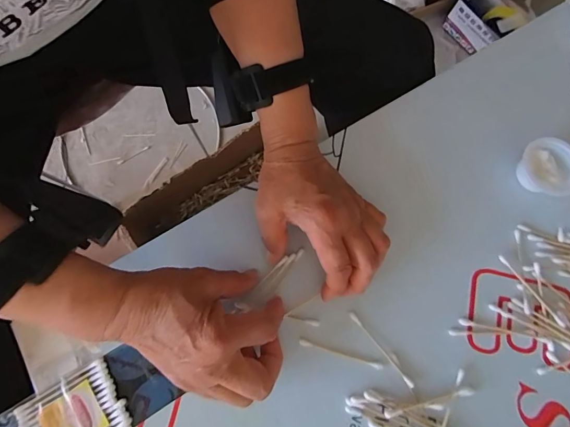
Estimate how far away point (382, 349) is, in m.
0.31
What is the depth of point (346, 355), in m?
0.31
